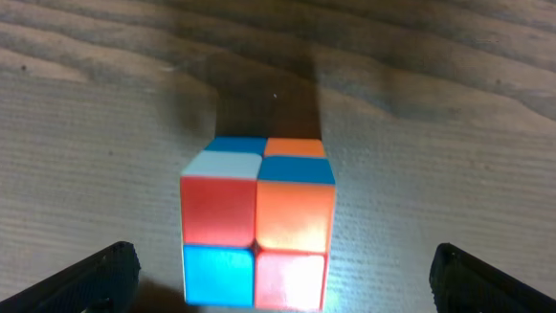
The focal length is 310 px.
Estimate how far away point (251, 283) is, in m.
0.105
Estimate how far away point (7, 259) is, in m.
0.167
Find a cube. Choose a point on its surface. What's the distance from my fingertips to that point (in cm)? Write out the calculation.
Where the fingertips would meet: pixel (276, 260), depth ≈ 9.5 cm
Cube: pixel (256, 182), depth ≈ 9.5 cm
Ahead = object depth − fingertip depth = 9.5 − 9.5 = 0.0 cm
Right of the fingertips ≈ -0.6 cm
Down from the fingertips ≈ -2.4 cm
Straight-line distance = √(ahead² + right² + down²) = √(0.0² + (-0.6)² + (-2.4)²) = 2.5 cm
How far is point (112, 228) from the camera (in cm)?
15.9
